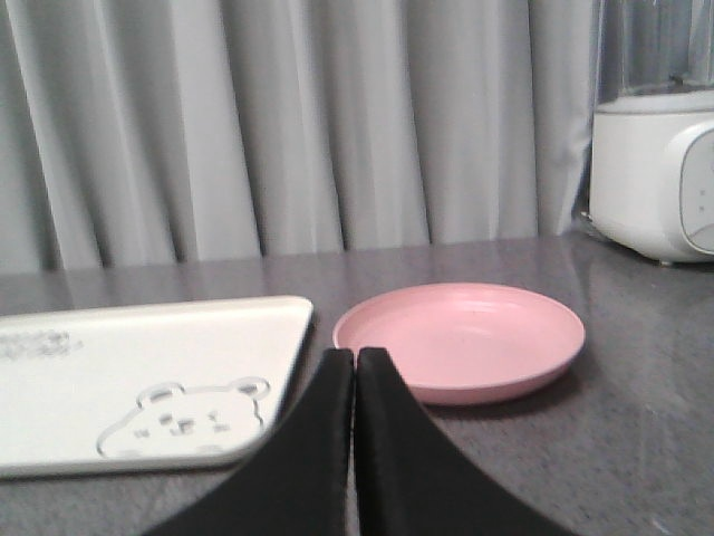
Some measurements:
Input: Side offset from my fingertips to the pink plate in inches?
Output: right: 3.7 inches
Input: Along the tool's pointing axis, how far past the tip is the pink plate in inches?
Output: 12.8 inches
